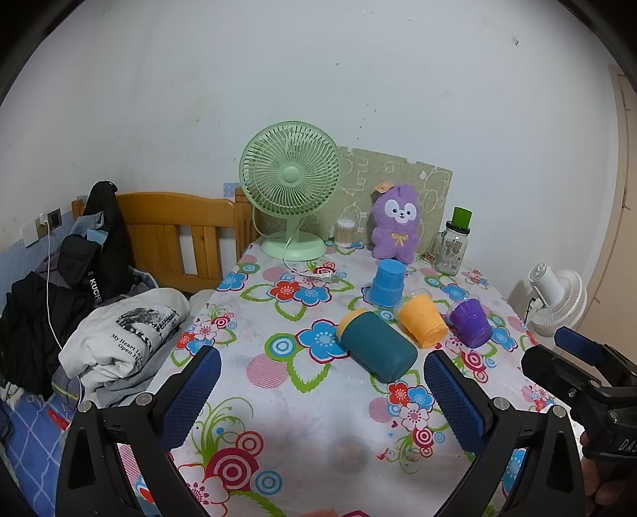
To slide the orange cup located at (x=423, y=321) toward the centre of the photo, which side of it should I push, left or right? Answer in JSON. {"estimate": "right"}
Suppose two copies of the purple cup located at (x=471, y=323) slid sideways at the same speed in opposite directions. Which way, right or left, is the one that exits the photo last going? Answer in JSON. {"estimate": "left"}
